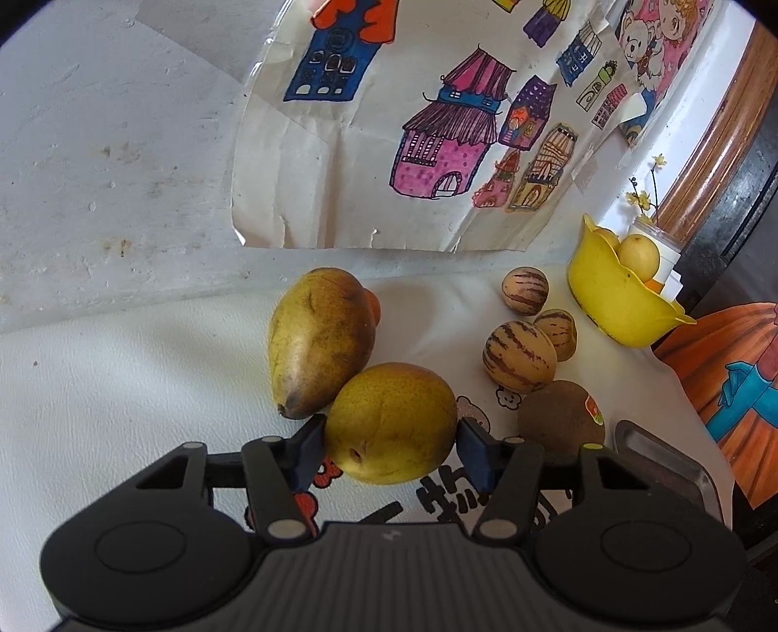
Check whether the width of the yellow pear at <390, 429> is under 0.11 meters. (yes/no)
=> yes
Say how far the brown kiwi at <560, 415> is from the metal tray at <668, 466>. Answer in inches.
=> 8.7 inches
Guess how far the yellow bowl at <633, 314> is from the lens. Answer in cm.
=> 37.0 centimeters
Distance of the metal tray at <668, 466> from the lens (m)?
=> 0.272 meters
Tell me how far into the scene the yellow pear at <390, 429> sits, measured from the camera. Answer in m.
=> 0.122 meters
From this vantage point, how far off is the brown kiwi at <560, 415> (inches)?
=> 7.6 inches
